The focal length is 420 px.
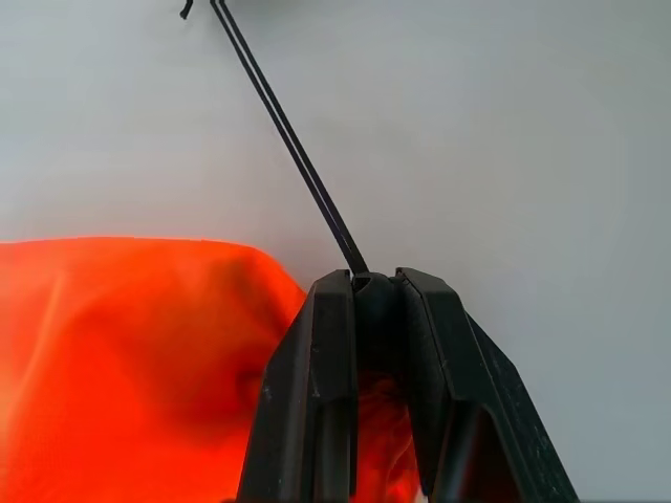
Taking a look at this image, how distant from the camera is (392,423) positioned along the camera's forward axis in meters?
0.085

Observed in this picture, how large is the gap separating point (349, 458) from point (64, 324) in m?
0.067

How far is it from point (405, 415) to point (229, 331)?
0.136 feet

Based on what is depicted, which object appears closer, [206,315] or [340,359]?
[340,359]

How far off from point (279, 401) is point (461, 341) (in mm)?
30

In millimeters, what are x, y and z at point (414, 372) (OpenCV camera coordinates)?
(15, 22, 77)

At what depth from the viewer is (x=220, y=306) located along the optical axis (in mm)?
92

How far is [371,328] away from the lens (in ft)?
0.275

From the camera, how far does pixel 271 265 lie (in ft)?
0.342

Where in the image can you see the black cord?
(299, 158)

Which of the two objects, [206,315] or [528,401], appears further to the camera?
[206,315]

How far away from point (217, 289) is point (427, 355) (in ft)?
0.159

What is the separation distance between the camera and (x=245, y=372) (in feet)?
0.304

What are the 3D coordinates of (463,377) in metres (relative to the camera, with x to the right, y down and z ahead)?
(0.019, 0.019, 0.061)

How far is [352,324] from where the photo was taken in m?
0.070

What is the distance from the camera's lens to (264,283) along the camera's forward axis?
0.328 ft

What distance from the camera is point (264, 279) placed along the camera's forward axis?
0.101 m
